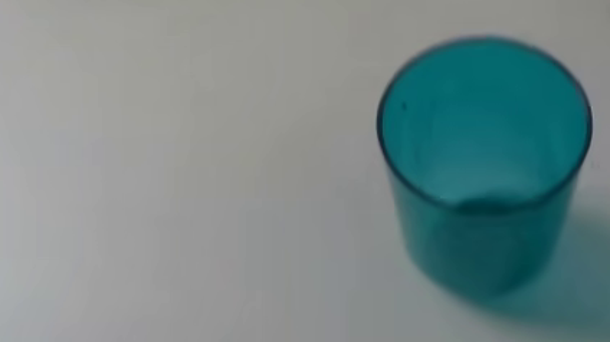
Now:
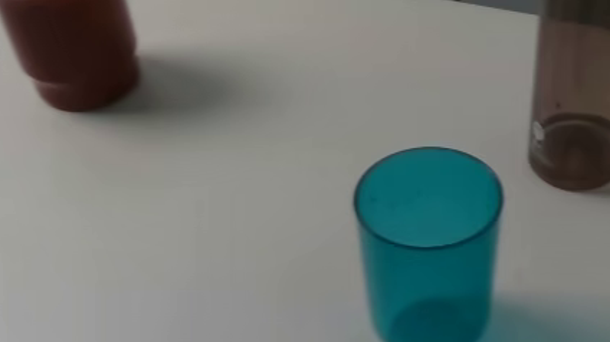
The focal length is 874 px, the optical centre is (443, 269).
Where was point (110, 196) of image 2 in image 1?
[71, 35]
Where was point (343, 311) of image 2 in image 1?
[369, 217]
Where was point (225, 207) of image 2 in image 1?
[218, 57]
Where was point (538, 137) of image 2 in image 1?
out of view
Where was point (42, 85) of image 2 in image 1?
out of view
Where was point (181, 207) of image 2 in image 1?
[163, 55]
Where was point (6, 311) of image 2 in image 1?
out of view
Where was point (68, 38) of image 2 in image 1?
out of view
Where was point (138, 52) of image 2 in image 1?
out of view
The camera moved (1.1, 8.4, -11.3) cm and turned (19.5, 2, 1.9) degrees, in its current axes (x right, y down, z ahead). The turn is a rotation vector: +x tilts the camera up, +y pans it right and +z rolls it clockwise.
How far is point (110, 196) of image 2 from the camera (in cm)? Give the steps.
Match in image 1: (71, 35)
Lens distortion: small
Corrected for the turn = (71, 35) rotated by (-19.5, -2, -1.9) degrees = (43, 349)
Parallax in y = 349 − 196 = 153 px
Pixels from centre = 349 − 269 = 80 px
Depth = (focal length × move down − pixels from centre × move ahead) / parallax = (874 × 8.4 − 80 × (-11.3)) / 153 = (7341.6 − (-904)) / 153 = 8245.6 / 153 = 53.9 cm
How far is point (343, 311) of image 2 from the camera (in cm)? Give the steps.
Match in image 1: (369, 217)
Lens distortion: small
Corrected for the turn = (369, 217) rotated by (-19.5, -2, -1.9) degrees = (338, 525)
Parallax in y = 525 − 311 = 214 px
Pixels from centre = 525 − 269 = 256 px
Depth = (focal length × move down − pixels from centre × move ahead) / parallax = (874 × 8.4 − 256 × (-11.3)) / 214 = (7341.6 − (-2892.8)) / 214 = 10234.4 / 214 = 47.8 cm
